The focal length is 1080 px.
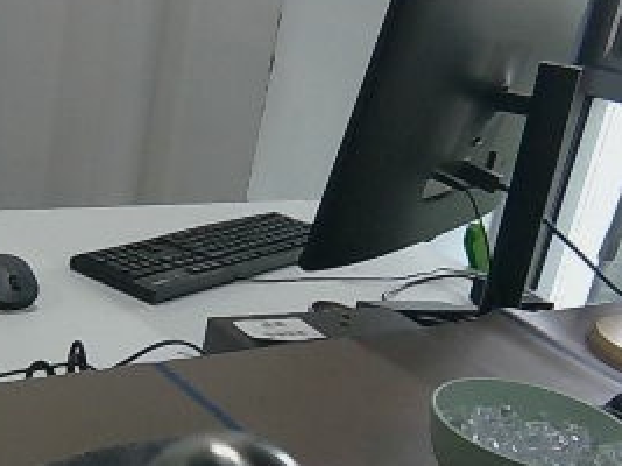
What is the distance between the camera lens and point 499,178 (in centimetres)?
126.0

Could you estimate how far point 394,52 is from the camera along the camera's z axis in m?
0.96

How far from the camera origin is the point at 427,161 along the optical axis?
44.30 inches

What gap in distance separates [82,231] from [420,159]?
1.846 feet

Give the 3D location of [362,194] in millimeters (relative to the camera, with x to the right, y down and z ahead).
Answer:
(46, -35, 1027)

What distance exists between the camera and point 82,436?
0.69m

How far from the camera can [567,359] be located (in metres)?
1.02

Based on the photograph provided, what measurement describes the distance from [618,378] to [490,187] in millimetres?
319

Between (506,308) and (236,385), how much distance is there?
481 mm

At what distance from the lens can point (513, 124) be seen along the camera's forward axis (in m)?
1.30

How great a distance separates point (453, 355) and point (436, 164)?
0.25m

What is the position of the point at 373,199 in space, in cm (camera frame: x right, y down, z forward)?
(5.8, -3.1, 105.4)

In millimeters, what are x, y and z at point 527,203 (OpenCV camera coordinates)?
(223, -28, 1185)

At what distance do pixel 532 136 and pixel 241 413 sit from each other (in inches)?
21.07

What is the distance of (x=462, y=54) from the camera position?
1090 mm

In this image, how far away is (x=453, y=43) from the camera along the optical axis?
1.06m

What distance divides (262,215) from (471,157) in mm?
522

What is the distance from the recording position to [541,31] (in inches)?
49.61
